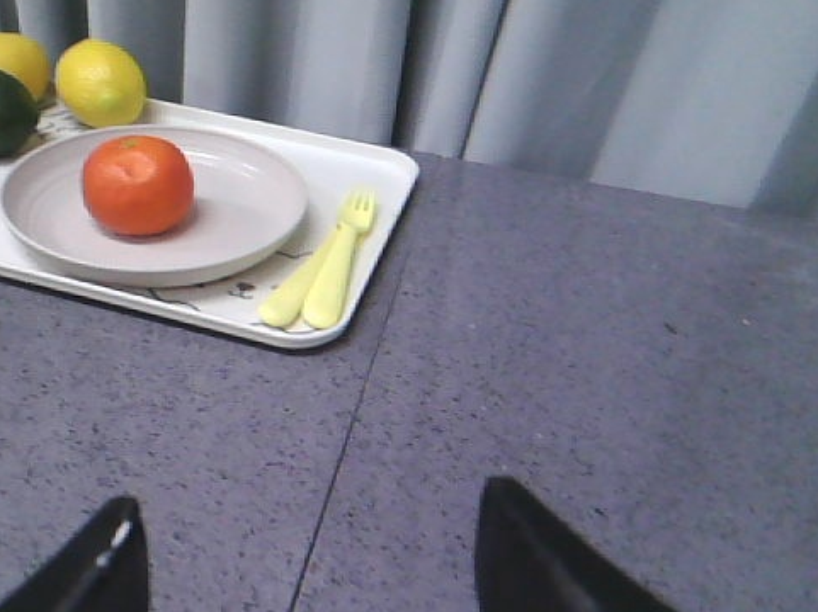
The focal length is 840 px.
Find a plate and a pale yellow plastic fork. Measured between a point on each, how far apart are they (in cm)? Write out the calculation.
Plate: at (250, 194), depth ≈ 60.5 cm
Pale yellow plastic fork: at (327, 298), depth ≈ 49.5 cm
Offset across the image ≈ 9.4 cm
Depth offset = 60.5 - 49.5 = 11.0 cm
Total distance = √(offset across the image² + depth offset²) = √(9.4² + 11.0²) = 14.5 cm
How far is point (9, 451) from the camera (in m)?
0.39
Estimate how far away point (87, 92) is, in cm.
62.9
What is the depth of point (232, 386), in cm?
44.0
